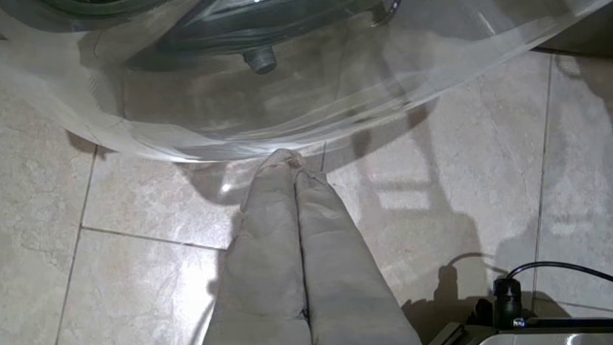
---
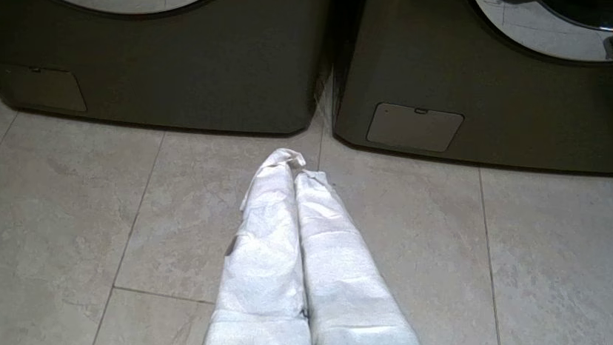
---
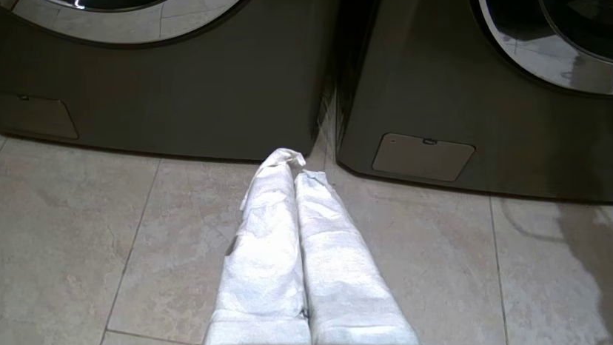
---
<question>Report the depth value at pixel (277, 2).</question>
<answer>27.3 inches.</answer>
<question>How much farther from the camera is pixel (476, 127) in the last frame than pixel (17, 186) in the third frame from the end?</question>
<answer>7.5 inches.</answer>
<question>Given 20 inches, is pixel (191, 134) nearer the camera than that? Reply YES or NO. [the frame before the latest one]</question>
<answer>NO.</answer>
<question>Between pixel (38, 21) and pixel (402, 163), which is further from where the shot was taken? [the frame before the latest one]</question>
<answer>Pixel (402, 163).</answer>
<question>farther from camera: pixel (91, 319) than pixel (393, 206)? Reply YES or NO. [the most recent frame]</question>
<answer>NO.</answer>
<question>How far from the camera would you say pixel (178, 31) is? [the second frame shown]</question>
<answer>32.4 inches.</answer>
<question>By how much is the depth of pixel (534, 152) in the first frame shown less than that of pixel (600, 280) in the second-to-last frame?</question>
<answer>5.9 inches.</answer>
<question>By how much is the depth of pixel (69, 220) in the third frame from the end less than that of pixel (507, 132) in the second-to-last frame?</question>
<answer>12.2 inches.</answer>
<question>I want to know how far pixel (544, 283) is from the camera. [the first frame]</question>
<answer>29.5 inches.</answer>
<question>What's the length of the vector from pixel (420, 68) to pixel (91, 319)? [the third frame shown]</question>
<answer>26.9 inches.</answer>
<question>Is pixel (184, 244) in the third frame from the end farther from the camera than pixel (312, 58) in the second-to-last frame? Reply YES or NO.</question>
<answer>NO.</answer>
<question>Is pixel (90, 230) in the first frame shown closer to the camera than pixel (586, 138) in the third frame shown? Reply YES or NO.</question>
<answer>YES.</answer>
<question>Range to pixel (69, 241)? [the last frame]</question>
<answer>33.6 inches.</answer>
